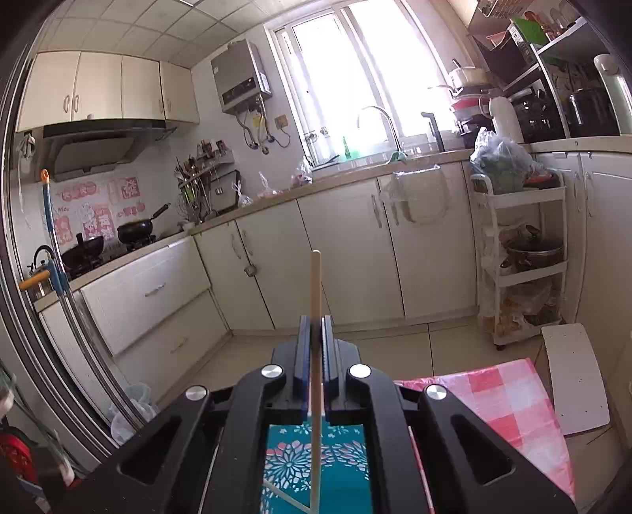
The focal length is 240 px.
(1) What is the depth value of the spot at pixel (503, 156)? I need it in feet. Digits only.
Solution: 1.7
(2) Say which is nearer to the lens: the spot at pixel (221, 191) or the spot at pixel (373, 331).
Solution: spot at pixel (373, 331)
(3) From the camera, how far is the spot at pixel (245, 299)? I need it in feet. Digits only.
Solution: 4.5
